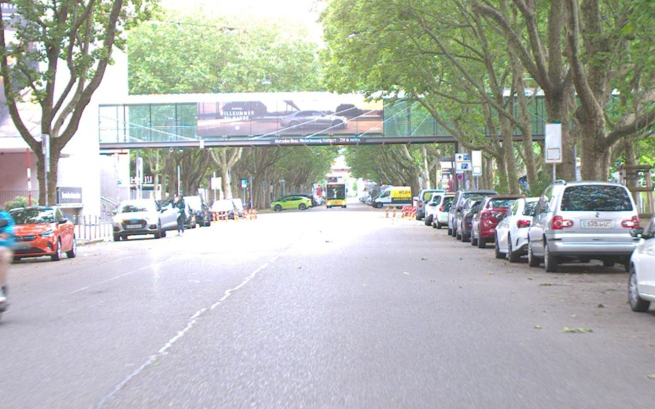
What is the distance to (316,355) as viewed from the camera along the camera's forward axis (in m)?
16.0

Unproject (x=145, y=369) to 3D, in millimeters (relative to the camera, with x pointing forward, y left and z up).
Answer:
(14987, 1523, -1367)

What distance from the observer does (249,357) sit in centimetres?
1598

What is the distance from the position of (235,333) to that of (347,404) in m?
6.25

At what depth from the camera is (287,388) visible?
1349 cm

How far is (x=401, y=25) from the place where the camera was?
7536cm

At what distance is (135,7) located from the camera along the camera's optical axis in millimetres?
67623

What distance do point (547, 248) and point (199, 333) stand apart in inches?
722

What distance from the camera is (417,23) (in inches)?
2966

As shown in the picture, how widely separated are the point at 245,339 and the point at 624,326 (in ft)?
14.6

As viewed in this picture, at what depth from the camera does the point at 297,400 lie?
12731 mm

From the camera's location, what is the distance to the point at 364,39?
77.1 metres

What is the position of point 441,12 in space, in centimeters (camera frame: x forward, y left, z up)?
(7514, -480, 801)

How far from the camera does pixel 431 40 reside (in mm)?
78813

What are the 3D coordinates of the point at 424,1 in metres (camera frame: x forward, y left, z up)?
(68.98, -3.76, 7.77)
